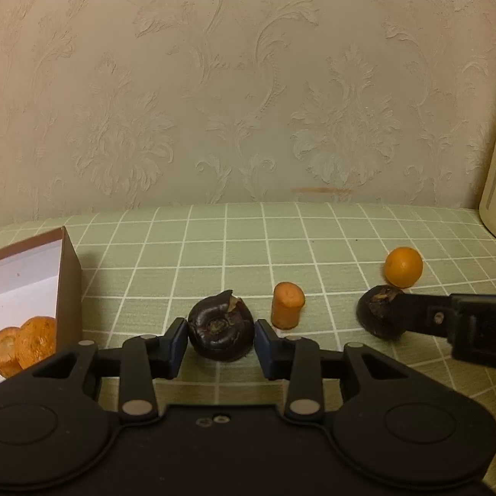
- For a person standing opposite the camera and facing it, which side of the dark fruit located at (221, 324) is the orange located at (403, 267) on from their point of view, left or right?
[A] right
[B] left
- B
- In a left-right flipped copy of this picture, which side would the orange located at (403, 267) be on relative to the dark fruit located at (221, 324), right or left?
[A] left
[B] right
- A
